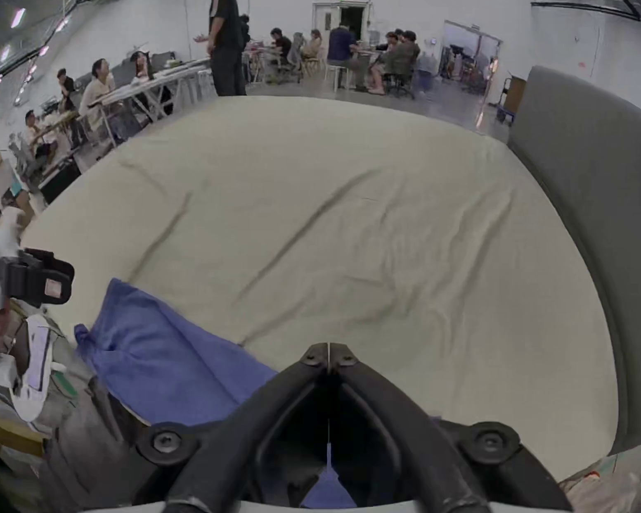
Prompt: What distance separates the spot at pixel <181, 205> from the camera?
Response: 49.3 centimetres

Prompt: Quick check: how far is the spot at pixel <402, 324> from the spot at pixel <336, 107>?
Response: 109.2 centimetres

Prompt: How far off is the spot at pixel <402, 324> from whoever took this picture?
Response: 33.1 centimetres

Prompt: Need depth of the spot at pixel <336, 107> from the camera.
Response: 101.8 centimetres

Prompt: What depth does the camera see the spot at pixel <270, 53> at?
Response: 322.7 centimetres

